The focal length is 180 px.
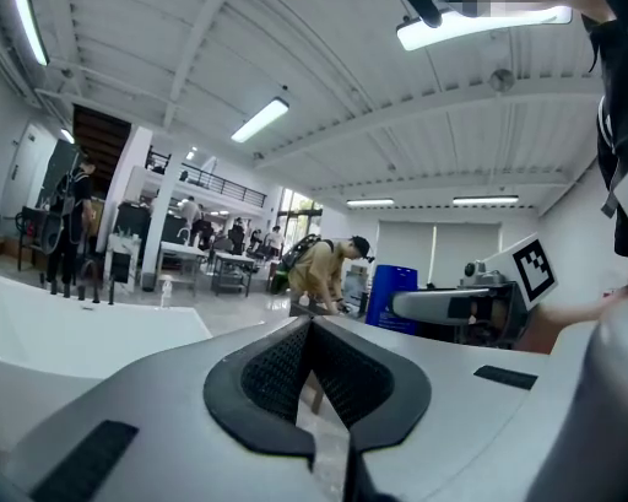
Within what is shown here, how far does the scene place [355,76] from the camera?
133.7 centimetres

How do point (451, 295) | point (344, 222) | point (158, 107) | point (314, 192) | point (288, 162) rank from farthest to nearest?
point (344, 222) > point (314, 192) > point (288, 162) > point (158, 107) > point (451, 295)

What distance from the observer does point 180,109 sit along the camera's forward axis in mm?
1994

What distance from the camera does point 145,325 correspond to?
2.726 feet

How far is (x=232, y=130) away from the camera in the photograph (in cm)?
256.4

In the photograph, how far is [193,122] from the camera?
2335 millimetres

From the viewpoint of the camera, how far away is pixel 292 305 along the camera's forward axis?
4.824 ft

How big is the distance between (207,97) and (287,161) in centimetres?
195.1

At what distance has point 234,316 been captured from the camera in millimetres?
2680

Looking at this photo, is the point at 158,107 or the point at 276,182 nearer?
the point at 158,107

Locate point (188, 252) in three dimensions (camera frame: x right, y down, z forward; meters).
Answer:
(-2.097, 0.068, 2.746)

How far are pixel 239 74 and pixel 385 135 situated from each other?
2019 mm

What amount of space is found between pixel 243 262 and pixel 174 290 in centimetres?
139.3

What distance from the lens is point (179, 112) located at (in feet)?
6.72

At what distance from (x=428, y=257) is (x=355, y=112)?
4505 millimetres

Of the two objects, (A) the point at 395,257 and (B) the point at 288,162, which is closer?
(B) the point at 288,162

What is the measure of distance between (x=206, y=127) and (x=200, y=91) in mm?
922

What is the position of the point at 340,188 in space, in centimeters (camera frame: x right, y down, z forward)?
(66.8, -154.7, 440.9)

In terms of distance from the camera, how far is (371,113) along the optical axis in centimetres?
177.5

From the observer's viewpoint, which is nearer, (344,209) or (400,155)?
(400,155)

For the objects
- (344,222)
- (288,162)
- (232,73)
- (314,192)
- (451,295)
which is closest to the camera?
(451,295)

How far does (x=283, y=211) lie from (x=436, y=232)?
14.719ft

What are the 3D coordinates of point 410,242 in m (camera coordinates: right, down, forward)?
(2.865, -0.206, 5.213)
